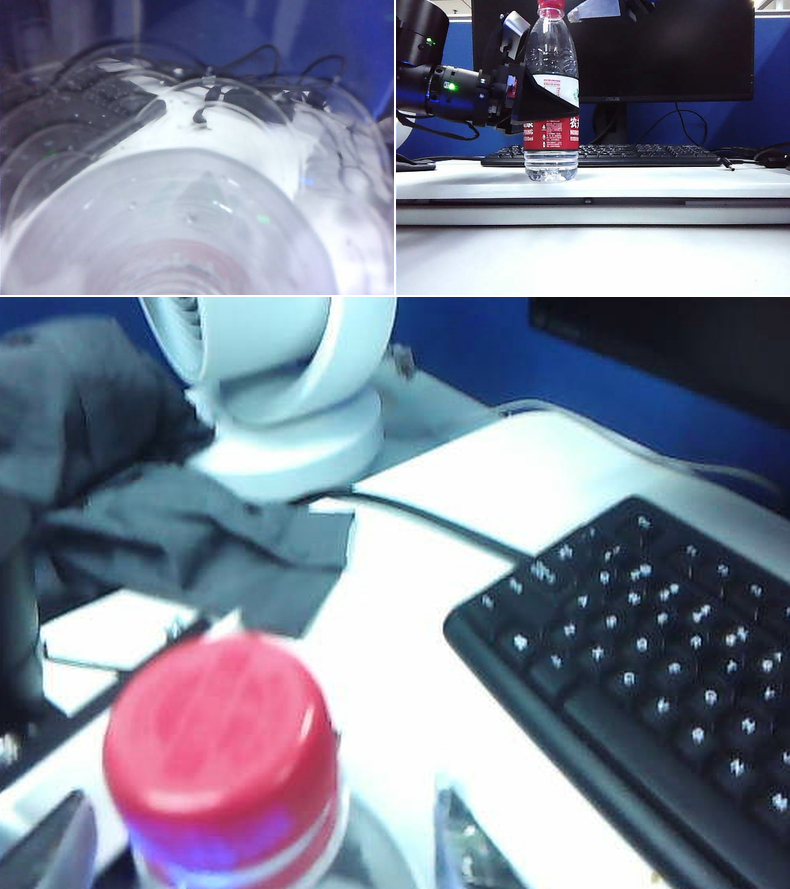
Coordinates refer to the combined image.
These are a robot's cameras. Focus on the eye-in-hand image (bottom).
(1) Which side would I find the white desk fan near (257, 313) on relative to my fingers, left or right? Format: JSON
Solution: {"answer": "left"}
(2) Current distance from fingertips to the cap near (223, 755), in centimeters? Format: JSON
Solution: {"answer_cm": 1.5}
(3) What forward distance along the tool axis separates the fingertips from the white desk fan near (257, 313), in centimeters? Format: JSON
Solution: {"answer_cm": 42.8}
